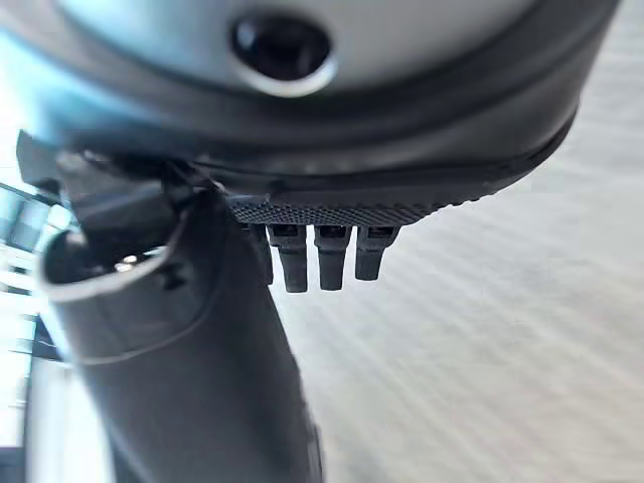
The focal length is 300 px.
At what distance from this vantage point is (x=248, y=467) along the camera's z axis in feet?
0.177

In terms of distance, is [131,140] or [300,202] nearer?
[131,140]

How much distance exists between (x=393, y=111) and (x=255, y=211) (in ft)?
0.133

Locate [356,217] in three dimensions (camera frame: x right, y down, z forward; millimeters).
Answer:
(10, -9, 82)

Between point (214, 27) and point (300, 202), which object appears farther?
point (300, 202)

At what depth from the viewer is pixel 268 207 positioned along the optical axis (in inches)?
2.77

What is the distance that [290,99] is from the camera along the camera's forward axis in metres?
0.041

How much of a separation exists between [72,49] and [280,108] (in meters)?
0.025

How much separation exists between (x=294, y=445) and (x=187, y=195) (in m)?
0.056

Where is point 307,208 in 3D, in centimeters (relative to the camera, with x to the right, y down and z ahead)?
(-0.3, -1.0, 7.1)

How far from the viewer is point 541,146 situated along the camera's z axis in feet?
0.196

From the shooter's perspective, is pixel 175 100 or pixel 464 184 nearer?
pixel 175 100

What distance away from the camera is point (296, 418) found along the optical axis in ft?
0.220

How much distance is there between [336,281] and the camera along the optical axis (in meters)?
0.193

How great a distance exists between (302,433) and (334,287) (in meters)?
0.133

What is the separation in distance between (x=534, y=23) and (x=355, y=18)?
0.023m

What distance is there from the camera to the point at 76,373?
0.139 feet

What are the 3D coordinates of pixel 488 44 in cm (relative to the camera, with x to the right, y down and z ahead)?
(2.2, -2.7, 3.9)

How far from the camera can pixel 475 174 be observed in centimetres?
5.7

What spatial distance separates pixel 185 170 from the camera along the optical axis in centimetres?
4.5
